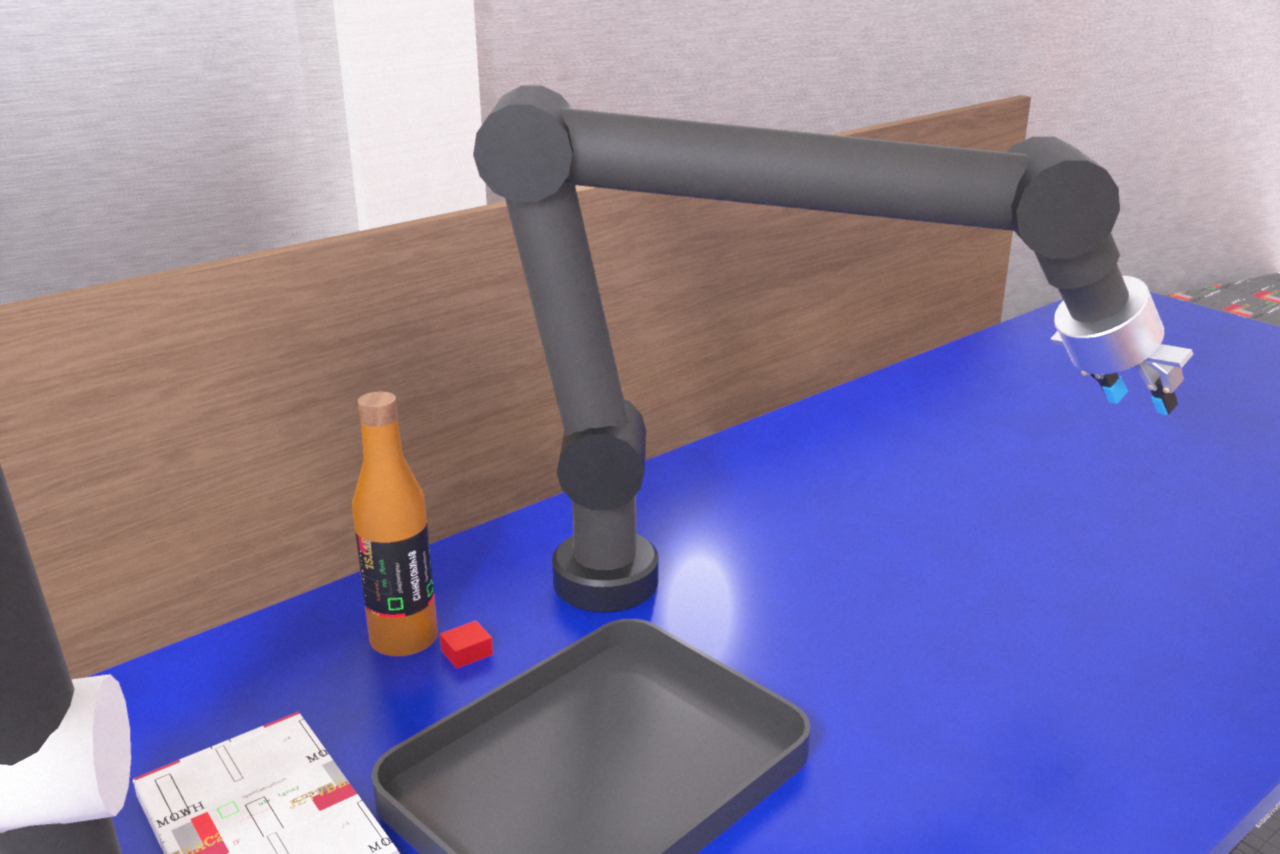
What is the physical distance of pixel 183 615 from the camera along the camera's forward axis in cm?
125.1

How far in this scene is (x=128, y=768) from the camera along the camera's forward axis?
2.316 feet

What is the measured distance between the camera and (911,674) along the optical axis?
38.94 inches

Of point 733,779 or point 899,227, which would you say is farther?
point 899,227

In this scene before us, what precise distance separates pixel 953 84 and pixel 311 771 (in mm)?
3311

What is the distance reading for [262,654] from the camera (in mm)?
1020

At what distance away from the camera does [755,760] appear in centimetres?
89.2

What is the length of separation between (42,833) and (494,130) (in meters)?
0.556

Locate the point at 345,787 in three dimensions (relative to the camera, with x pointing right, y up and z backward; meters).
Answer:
(-0.213, -0.261, -0.848)

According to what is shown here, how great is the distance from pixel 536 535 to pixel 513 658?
204 millimetres

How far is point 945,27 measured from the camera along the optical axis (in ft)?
11.649

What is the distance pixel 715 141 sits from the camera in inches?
35.32

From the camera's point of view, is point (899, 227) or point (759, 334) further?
point (899, 227)

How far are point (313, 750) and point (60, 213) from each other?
2269 mm

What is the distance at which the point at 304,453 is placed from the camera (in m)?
1.280

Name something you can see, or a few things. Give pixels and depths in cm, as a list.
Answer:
- tray (596,754): 89.9 cm

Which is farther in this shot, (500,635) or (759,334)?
(759,334)

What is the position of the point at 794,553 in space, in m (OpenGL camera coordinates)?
(0.153, -0.125, -1.162)
